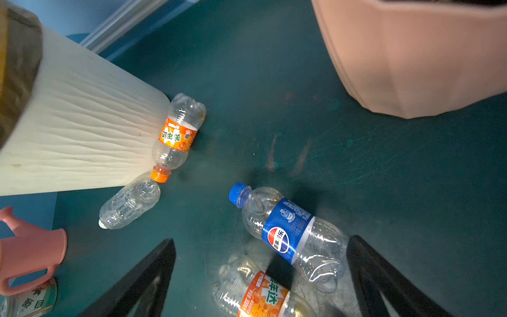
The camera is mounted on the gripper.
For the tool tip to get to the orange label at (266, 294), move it 1 inch right, 6 inches down and 2 inches forward.
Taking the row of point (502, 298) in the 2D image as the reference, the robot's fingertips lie above it.
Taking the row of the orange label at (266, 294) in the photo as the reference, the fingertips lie above it.
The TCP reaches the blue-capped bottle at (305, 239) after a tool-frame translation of 2 inches right, 3 inches down and 2 inches forward.
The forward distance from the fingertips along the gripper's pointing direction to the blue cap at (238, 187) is 5 inches.
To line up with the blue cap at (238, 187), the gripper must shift left.
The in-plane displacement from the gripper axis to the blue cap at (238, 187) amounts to 1 inch left and 3 inches down.
